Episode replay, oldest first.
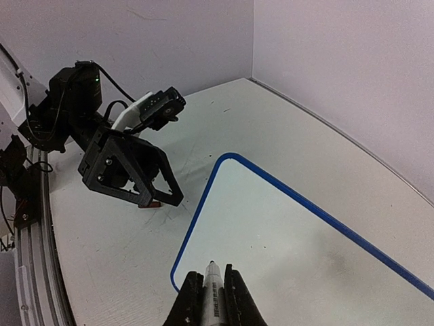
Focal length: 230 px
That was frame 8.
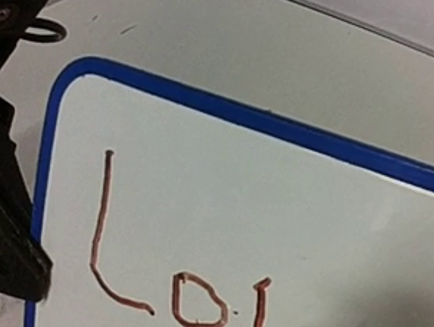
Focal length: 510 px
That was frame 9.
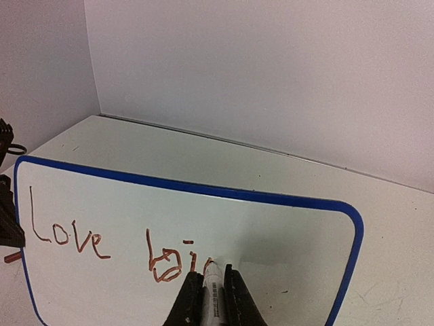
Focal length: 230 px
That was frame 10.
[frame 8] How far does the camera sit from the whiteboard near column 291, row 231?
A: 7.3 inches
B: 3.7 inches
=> A: 7.3 inches
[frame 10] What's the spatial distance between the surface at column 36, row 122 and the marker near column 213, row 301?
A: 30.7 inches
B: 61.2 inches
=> A: 30.7 inches
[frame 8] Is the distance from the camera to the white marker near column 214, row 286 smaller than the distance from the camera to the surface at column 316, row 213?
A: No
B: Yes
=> B: Yes
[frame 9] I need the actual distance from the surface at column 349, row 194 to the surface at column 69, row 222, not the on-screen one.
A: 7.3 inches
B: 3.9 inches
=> B: 3.9 inches
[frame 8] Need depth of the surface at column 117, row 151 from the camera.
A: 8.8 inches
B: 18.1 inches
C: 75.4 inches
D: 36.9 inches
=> A: 8.8 inches
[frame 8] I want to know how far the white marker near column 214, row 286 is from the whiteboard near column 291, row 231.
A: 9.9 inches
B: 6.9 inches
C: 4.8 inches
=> C: 4.8 inches
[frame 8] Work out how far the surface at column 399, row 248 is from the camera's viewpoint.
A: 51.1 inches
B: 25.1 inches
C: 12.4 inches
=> C: 12.4 inches
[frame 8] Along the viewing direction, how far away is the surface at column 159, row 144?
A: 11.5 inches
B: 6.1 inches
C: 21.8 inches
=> C: 21.8 inches
